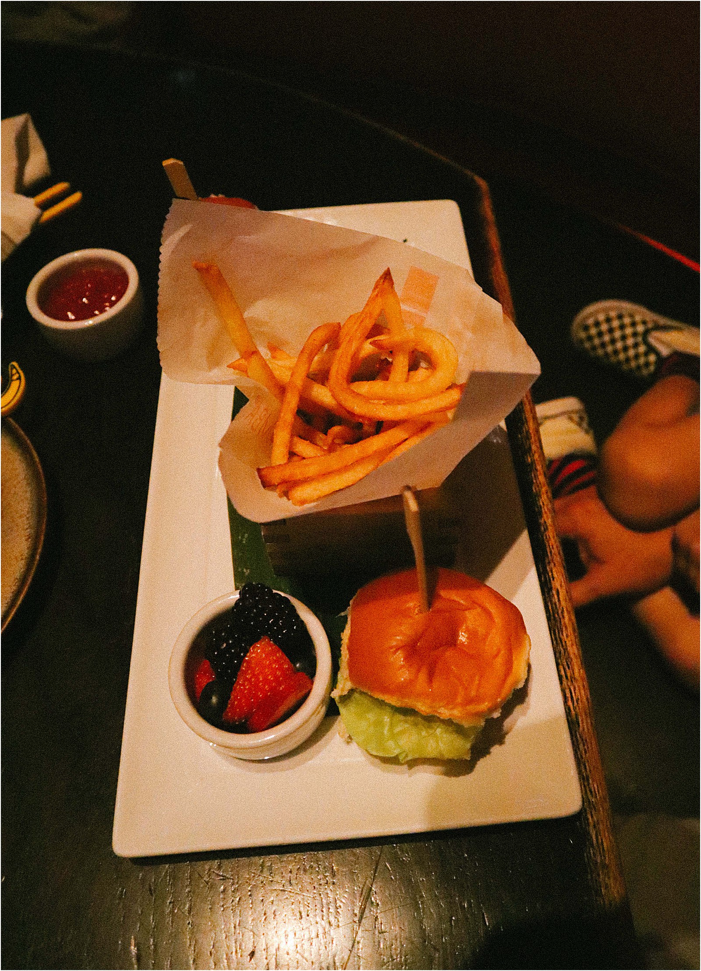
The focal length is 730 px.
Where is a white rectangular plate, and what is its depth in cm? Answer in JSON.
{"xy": [326, 769], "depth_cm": 32.6}
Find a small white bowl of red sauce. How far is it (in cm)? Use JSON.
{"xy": [87, 303], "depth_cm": 41.5}
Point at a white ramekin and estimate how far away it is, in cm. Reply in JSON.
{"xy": [263, 738], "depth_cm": 29.5}
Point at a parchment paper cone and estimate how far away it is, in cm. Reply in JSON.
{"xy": [310, 298], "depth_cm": 34.7}
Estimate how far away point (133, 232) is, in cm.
46.1
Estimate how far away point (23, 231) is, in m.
0.444
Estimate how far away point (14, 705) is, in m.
0.343
